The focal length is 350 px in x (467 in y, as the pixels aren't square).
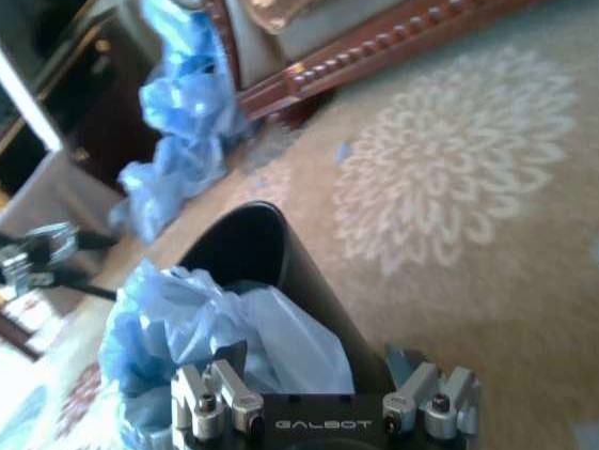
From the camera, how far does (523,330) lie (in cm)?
41.3

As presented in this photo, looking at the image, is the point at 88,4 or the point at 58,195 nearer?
the point at 58,195

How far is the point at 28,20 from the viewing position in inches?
88.07

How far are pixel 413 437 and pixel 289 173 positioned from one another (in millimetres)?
895

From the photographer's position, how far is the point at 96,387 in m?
1.037

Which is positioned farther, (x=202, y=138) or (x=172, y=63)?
(x=172, y=63)

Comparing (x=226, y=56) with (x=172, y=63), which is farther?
(x=172, y=63)

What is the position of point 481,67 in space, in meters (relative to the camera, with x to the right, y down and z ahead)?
(0.374, -0.242, 0.726)

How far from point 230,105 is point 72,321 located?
105.6 cm

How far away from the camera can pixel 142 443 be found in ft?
0.946

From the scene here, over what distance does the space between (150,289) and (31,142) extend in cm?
227.6

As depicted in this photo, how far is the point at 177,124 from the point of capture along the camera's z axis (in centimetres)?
134.6

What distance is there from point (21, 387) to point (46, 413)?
18.15 inches

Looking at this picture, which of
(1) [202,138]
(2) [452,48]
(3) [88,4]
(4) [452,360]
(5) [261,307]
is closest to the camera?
(5) [261,307]

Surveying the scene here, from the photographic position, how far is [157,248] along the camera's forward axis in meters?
1.329

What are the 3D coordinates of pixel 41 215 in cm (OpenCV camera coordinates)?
(-123.0, -3.4, 161.8)

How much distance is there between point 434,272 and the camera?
534 mm

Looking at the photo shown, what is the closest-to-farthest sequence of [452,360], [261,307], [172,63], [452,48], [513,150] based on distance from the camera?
1. [261,307]
2. [452,360]
3. [513,150]
4. [452,48]
5. [172,63]

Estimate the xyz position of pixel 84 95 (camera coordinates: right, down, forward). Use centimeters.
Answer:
(-129.9, -58.5, 208.1)

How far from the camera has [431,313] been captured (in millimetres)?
499

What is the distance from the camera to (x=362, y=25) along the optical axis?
0.792 meters

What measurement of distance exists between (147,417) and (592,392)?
429 millimetres

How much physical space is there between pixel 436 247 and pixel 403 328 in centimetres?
11.8
